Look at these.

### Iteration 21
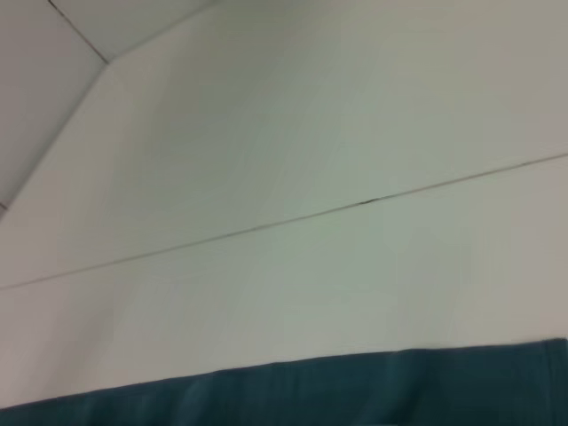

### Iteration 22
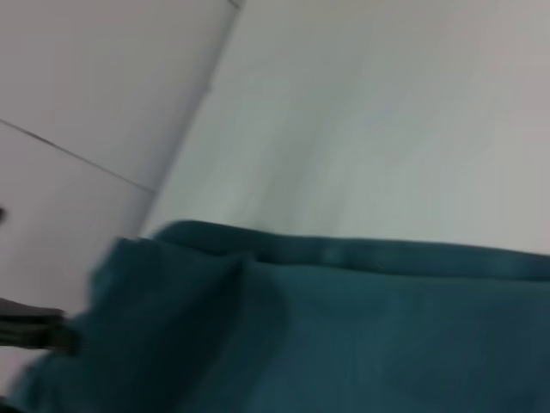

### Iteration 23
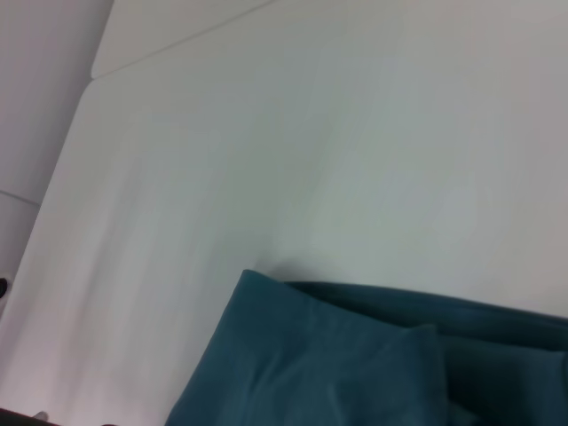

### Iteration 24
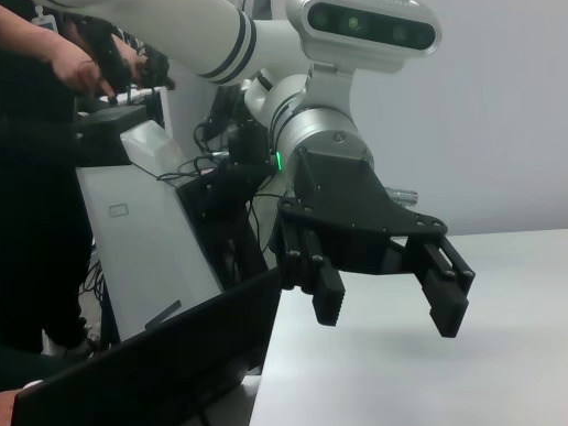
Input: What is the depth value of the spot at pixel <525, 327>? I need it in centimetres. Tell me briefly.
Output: Maybe 54.2 cm.
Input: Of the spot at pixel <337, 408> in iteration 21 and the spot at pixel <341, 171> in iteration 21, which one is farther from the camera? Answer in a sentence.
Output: The spot at pixel <341, 171> in iteration 21 is deeper.
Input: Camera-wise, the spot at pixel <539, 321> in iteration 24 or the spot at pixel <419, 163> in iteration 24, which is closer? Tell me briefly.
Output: Should be the spot at pixel <539, 321> in iteration 24.
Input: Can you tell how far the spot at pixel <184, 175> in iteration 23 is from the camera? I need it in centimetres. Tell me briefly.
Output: 57.6 cm.
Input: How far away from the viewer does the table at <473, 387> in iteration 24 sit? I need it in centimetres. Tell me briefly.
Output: 45.8 cm or so.
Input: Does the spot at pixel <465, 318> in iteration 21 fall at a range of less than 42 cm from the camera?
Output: Yes
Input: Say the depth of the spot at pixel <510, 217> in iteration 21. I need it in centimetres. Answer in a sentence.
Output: It's about 33.5 cm away.
